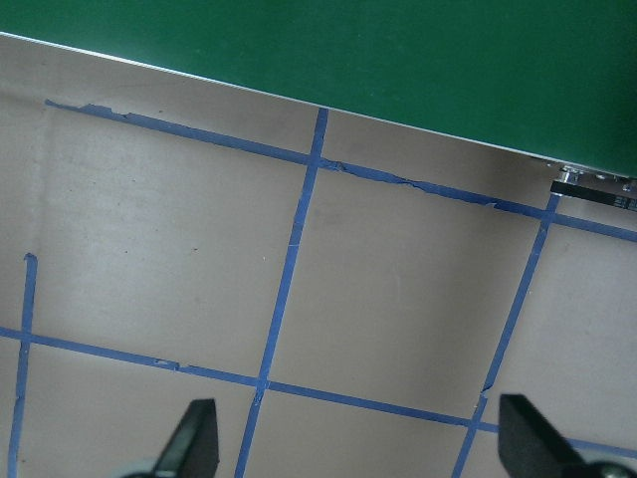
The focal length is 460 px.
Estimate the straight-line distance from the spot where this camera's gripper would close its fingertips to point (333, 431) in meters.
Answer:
0.38

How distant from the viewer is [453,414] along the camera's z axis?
508mm

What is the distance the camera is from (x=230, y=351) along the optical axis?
484 millimetres

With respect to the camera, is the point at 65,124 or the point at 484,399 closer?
the point at 65,124

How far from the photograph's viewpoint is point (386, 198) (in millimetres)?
450

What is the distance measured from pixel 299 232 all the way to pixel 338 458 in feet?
0.86

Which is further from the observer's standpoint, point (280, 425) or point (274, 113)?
point (280, 425)

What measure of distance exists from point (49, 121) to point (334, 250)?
29.3cm

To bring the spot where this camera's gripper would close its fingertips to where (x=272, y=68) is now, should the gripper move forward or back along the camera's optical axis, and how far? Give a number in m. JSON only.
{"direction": "forward", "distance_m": 0.191}

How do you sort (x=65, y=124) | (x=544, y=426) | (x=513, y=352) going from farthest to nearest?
1. (x=513, y=352)
2. (x=65, y=124)
3. (x=544, y=426)

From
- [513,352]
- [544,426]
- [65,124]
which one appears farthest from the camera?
[513,352]

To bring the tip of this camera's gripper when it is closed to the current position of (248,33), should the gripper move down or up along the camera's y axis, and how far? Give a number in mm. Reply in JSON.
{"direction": "up", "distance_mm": 212}

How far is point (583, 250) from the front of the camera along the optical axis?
0.47 metres

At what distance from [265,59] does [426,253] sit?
240 millimetres

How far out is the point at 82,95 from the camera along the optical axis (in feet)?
1.38

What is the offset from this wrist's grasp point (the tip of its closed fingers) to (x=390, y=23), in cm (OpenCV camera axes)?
(4.1, -22.0, 18.8)

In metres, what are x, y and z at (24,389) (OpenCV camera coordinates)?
(-0.315, 0.161, 0.490)

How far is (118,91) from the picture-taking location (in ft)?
1.38

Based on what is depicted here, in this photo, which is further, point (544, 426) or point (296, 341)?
point (296, 341)

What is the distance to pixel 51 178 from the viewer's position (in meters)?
0.44

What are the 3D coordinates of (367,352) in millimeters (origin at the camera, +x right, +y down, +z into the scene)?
(50, 119, 488)

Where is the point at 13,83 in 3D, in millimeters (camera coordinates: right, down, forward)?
(-279, -141, 417)

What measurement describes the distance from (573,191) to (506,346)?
178mm

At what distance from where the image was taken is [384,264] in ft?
1.53

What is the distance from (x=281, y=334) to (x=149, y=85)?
0.27 metres

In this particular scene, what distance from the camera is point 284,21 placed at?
34.6cm

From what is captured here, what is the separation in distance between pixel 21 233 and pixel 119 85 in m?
0.18
